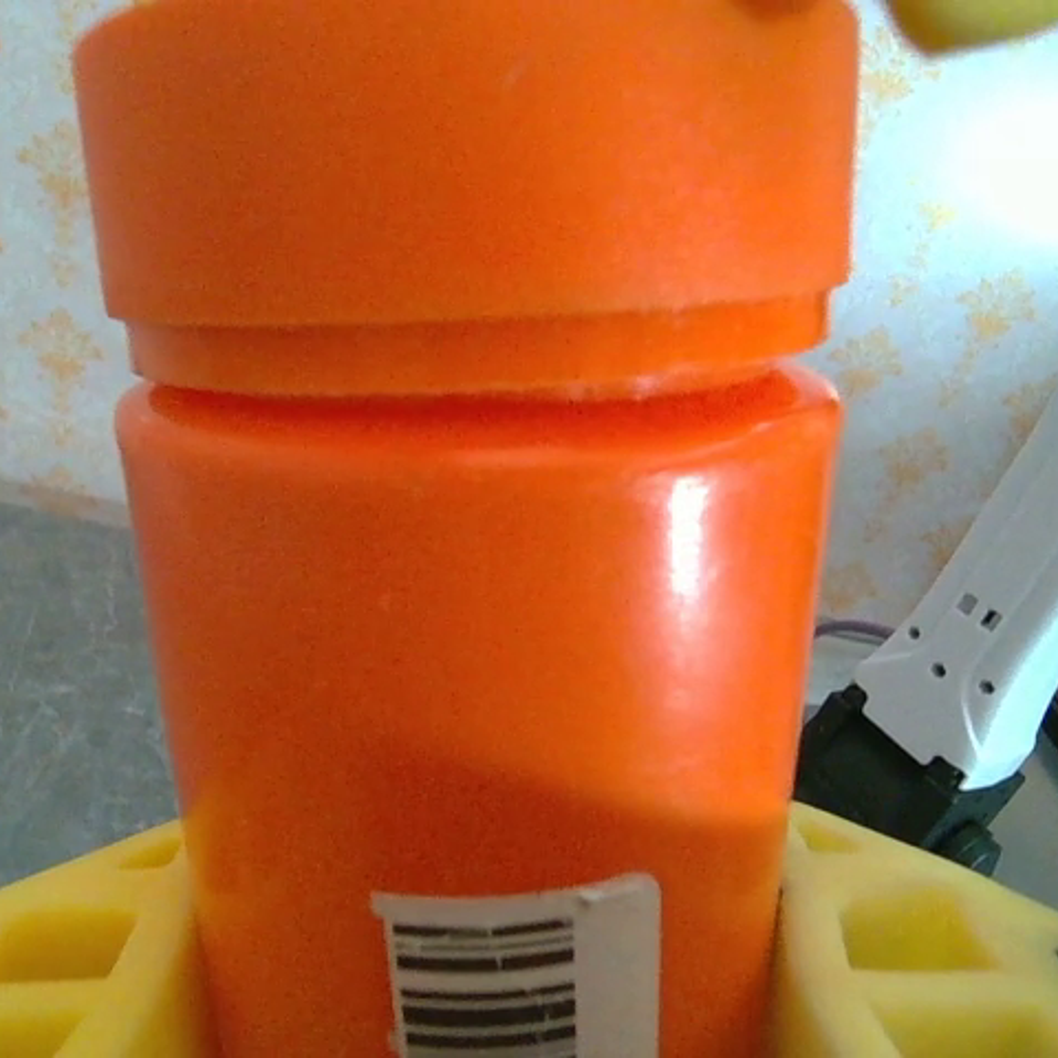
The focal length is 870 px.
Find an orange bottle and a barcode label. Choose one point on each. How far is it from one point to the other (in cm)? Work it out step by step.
Orange bottle: pixel (468, 274), depth ≈ 4.2 cm
Barcode label: pixel (543, 975), depth ≈ 5.5 cm
Gap in the image plane ≈ 4.1 cm
Depth gap = 5.5 − 4.2 = 1.3 cm
Total distance = √(gap in the image plane² + depth gap²) = √(4.1² + 1.3²) = 4.3 cm
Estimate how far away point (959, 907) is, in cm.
6.5
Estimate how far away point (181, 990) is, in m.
0.062
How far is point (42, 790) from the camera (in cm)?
41.1
